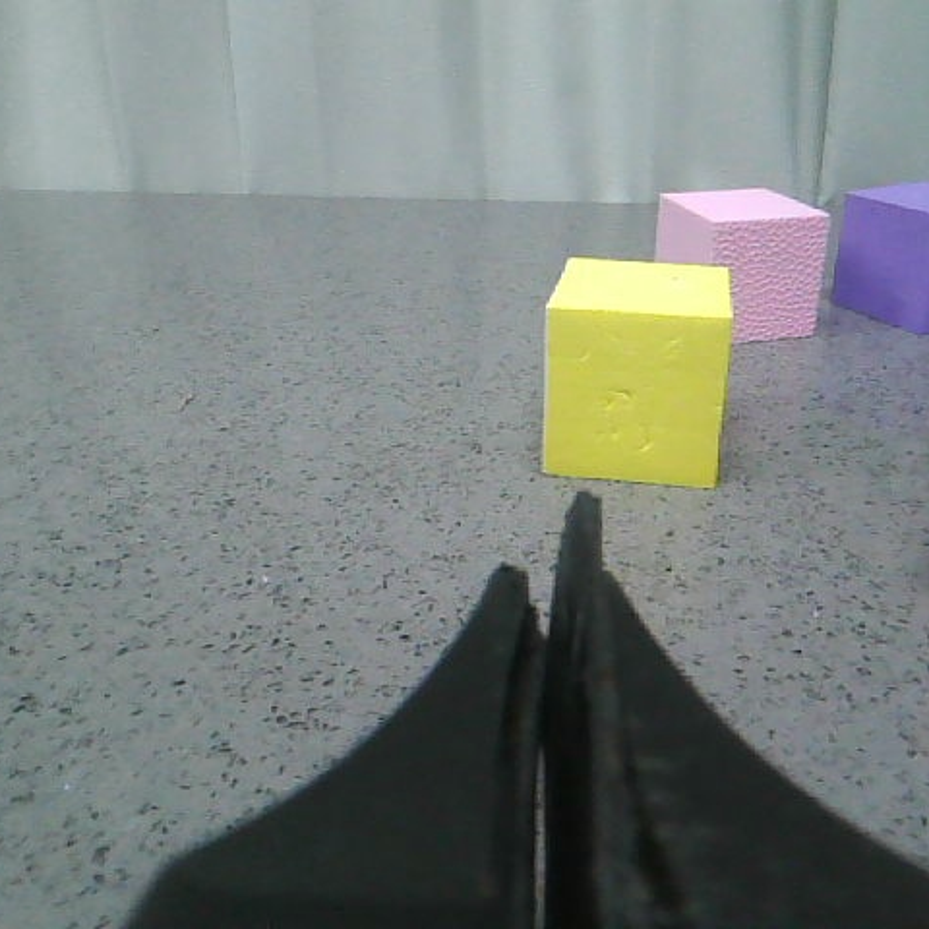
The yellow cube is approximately 5.8 cm in width.
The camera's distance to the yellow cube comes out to 30.3 cm.
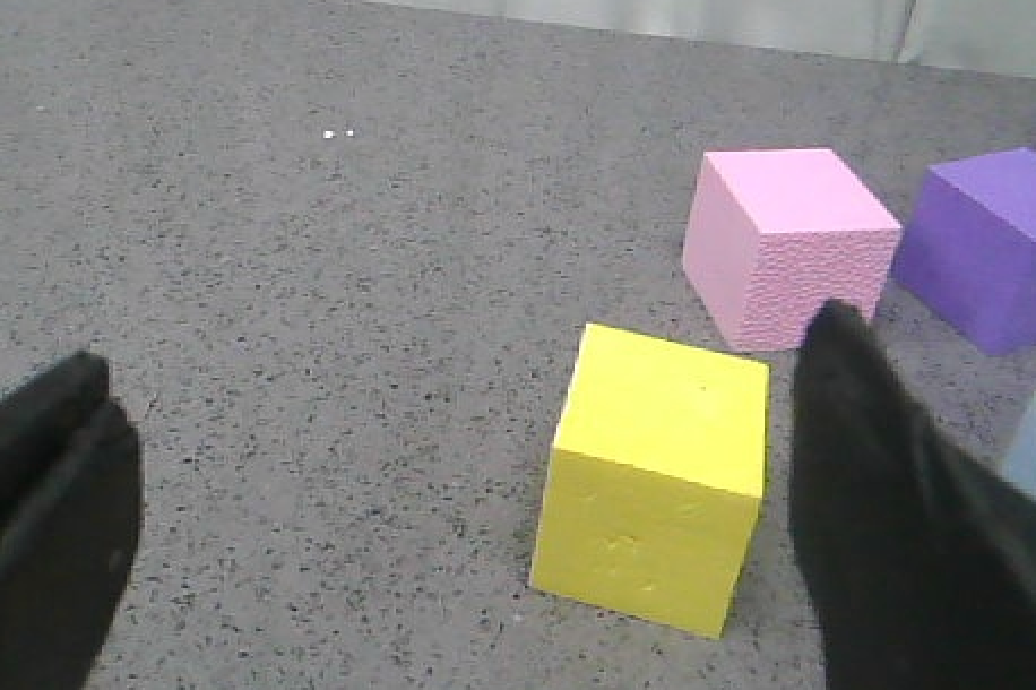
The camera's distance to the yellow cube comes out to 31.4 cm.
